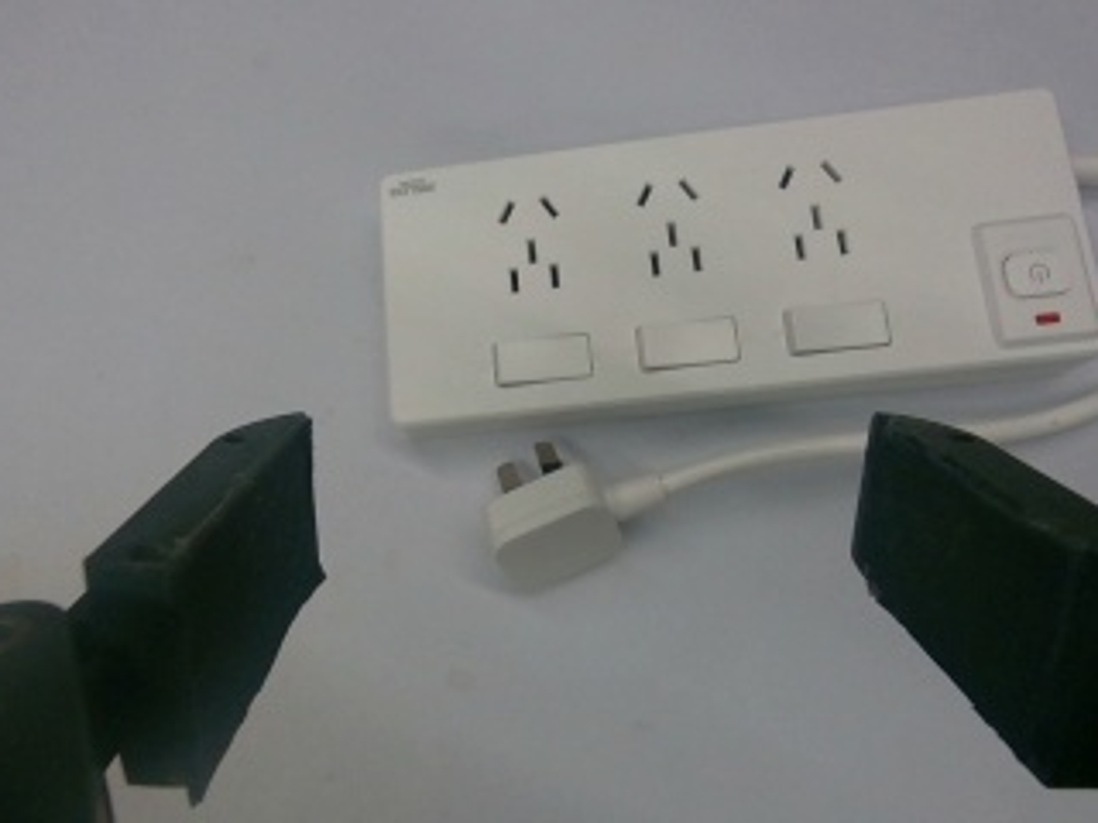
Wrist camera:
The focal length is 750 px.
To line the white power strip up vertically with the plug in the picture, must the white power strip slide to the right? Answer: no
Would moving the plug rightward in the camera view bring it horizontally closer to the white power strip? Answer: yes
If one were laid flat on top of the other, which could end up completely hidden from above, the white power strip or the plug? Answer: the plug
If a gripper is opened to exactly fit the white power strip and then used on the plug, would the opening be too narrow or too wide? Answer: too wide
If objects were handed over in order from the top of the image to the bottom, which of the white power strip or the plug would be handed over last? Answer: the plug
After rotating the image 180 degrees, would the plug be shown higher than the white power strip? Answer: yes
